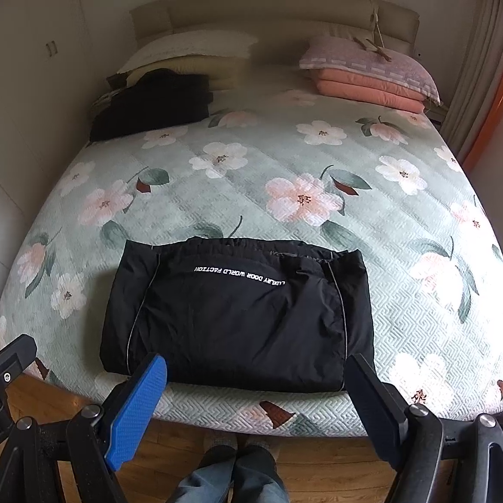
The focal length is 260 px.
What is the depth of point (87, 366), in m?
0.504
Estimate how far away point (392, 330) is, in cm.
53.3
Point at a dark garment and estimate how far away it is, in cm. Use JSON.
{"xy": [235, 312], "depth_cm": 45.4}
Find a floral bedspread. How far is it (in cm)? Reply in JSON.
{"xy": [283, 160], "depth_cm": 80.7}
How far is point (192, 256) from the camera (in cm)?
50.5
